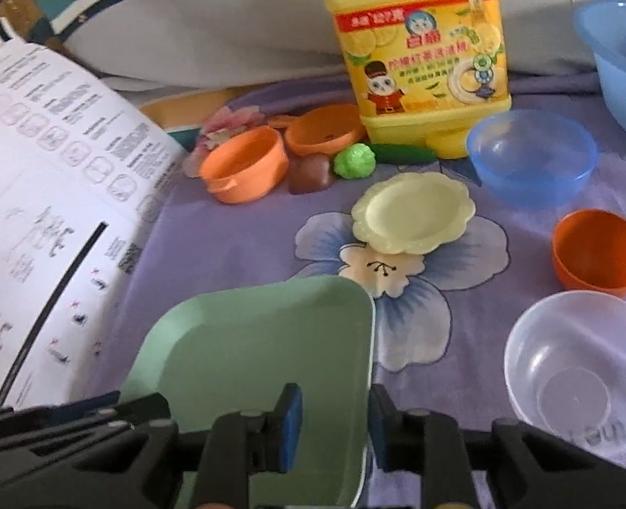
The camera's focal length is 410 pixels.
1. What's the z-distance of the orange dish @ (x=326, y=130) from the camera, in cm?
~44.4 centimeters
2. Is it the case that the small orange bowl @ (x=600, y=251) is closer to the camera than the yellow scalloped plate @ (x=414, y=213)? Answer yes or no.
Yes
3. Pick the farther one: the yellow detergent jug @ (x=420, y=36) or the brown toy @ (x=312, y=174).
The brown toy
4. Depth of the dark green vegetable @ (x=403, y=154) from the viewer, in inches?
~14.7 inches
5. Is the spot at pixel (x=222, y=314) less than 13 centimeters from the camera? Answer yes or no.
No
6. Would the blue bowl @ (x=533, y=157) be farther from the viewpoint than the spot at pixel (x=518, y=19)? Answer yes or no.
No
